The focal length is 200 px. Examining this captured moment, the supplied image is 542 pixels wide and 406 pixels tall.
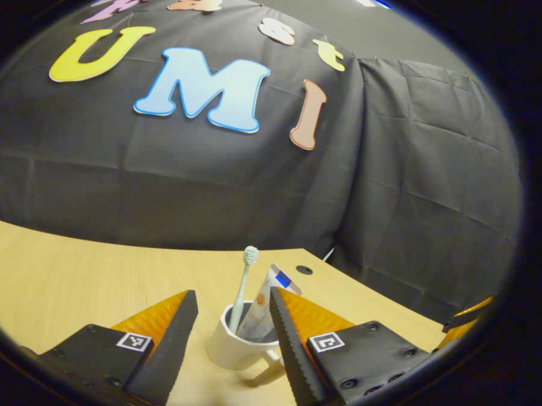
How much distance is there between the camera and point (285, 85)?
0.679 m

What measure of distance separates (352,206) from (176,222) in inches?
33.25

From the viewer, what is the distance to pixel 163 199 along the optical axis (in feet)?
1.763

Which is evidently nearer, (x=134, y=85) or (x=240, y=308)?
(x=240, y=308)

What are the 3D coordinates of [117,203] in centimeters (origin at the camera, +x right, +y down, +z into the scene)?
(-46.1, -0.1, 45.1)

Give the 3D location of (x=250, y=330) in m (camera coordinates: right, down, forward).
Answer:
(-0.017, 0.180, 0.191)

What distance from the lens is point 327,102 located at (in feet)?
2.714

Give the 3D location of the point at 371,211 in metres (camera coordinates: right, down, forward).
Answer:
(0.506, 0.043, 0.881)

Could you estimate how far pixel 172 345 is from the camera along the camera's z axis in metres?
0.061

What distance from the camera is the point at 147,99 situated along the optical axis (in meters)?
0.424

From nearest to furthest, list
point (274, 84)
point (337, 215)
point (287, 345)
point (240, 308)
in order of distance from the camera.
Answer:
point (287, 345)
point (240, 308)
point (274, 84)
point (337, 215)

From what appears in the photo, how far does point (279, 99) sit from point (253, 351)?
846 millimetres

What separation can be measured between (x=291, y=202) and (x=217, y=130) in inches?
17.46

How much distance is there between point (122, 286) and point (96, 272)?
0.237ft

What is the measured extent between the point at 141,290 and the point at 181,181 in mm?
396

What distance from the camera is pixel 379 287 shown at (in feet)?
2.368

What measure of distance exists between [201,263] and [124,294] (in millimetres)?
246

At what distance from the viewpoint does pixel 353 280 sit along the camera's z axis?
614 millimetres

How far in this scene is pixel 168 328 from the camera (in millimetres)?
71

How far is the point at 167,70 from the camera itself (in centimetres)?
41.9

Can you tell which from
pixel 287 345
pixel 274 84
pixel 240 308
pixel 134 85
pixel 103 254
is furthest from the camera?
pixel 274 84

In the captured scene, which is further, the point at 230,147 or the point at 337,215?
the point at 337,215

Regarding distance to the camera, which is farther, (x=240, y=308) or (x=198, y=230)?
(x=198, y=230)
